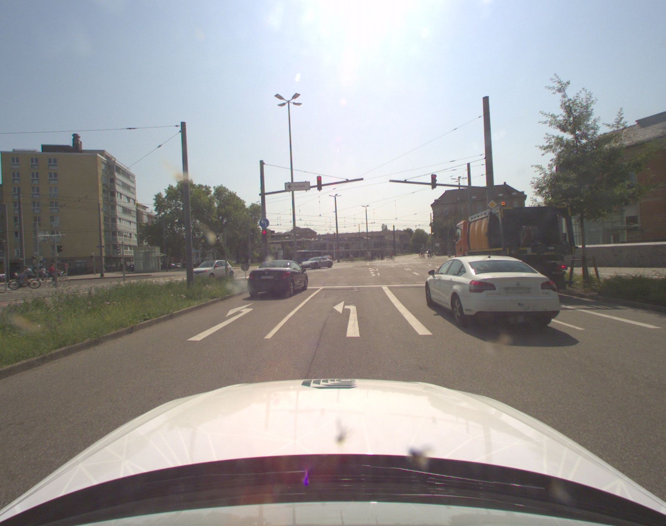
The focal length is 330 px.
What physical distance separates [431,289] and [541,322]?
10.0 feet

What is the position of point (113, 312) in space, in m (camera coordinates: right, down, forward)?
(-4.61, 1.02, 6.83)

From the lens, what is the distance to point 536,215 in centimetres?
1184

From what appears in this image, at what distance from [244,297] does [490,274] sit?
348 inches

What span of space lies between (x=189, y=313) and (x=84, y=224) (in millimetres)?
67926

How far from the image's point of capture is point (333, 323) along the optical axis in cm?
740

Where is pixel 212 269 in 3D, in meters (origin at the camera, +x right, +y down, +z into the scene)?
(-8.82, 0.46, 23.93)

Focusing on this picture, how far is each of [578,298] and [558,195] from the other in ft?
12.4

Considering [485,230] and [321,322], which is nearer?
[321,322]

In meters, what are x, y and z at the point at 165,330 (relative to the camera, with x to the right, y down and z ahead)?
(-3.56, 1.41, 6.92)

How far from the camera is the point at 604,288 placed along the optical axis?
10672 mm

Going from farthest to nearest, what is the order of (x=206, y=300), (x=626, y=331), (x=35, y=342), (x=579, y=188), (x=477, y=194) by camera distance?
1. (x=477, y=194)
2. (x=579, y=188)
3. (x=206, y=300)
4. (x=626, y=331)
5. (x=35, y=342)

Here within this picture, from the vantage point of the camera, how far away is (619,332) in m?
6.19

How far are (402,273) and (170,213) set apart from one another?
62765mm

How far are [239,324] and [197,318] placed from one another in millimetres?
1509

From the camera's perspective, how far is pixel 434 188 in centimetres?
1988

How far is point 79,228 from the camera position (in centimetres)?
6079

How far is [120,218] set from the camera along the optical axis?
6843 cm

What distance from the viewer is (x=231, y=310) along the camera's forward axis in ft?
31.0

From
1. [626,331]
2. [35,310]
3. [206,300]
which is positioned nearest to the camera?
[626,331]

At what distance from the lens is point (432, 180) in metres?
19.7

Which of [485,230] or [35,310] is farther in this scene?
[485,230]

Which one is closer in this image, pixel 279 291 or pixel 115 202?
pixel 279 291
